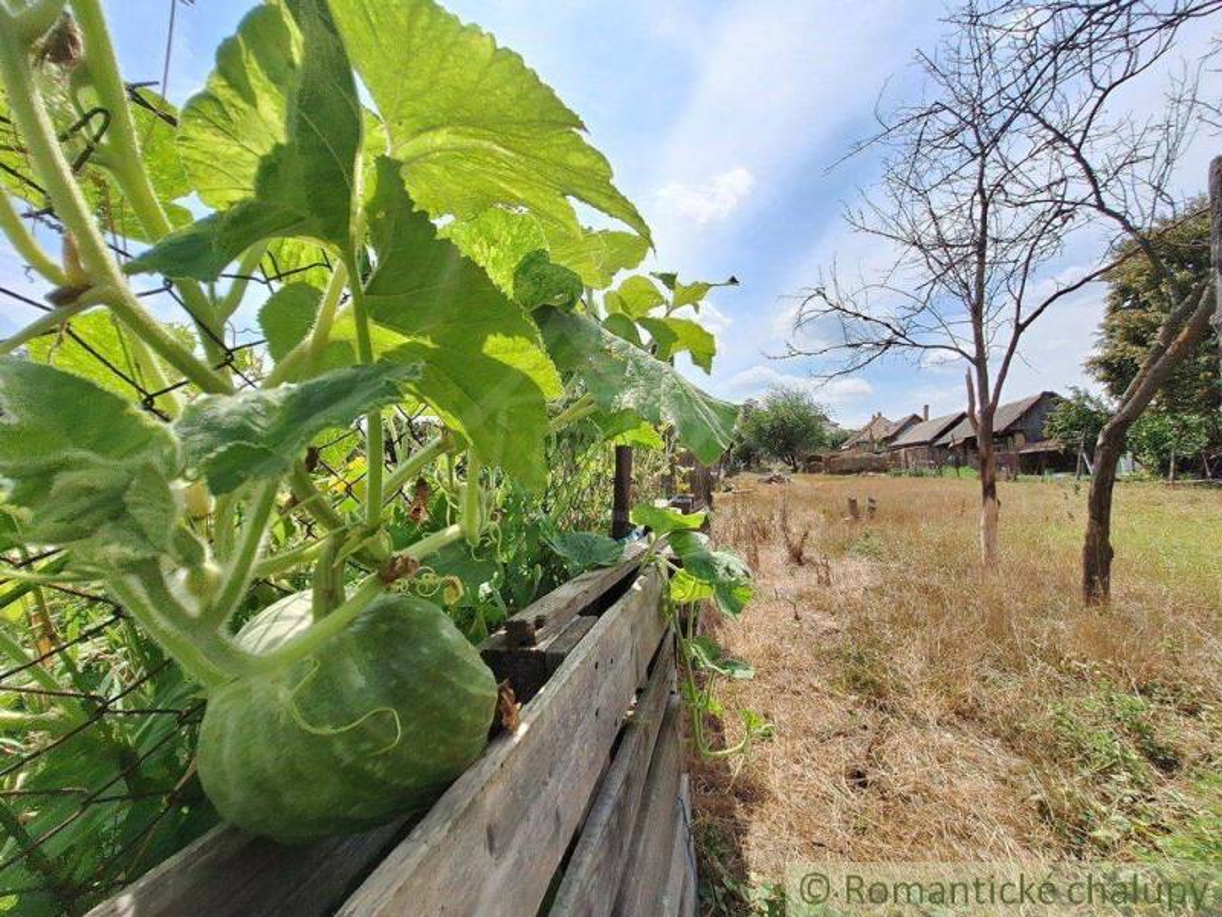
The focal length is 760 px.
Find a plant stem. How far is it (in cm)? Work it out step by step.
Position in the image: (373, 414)
Edge pixels: (355, 249), (376, 524)
Span in pixels = sqrt((376 - 355)**2 + (524 - 249)**2) = 276 px
Physical span ~ 22.1 cm
Distance = focal length * physical span / span in pixels = 760 * 22.1 / 276 = 60.9 cm
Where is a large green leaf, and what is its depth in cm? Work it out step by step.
Position in the image: (457, 335)
Edge pixels: (378, 164), (546, 479)
Span in pixels = sqrt((546 - 378)**2 + (479 - 164)**2) = 357 px
Physical span ~ 28.3 cm
Distance = focal length * physical span / span in pixels = 760 * 28.3 / 357 = 60.2 cm
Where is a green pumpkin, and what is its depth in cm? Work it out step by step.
Position in the image: (347, 723)
Edge pixels: (203, 784), (481, 662)
Span in pixels = sqrt((481 - 203)**2 + (784 - 662)**2) = 304 px
Physical span ~ 23.3 cm
Distance = focal length * physical span / span in pixels = 760 * 23.3 / 304 = 58.2 cm
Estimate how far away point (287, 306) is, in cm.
68.1
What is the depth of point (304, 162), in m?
0.49
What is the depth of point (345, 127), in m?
0.48
